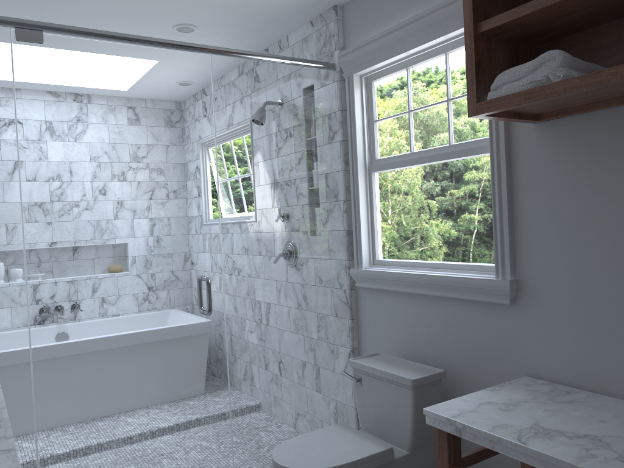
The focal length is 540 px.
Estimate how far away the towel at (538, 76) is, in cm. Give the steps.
Opposite edges: (486, 98), (603, 66)
Physical size ≈ 38.0 cm
Apparent size = √((603 - 486)² + (98 - 66)²) = 121 px
Distance from the camera = focal length × physical size / apparent size = 540 × 38.0 / 121 = 169.6 cm
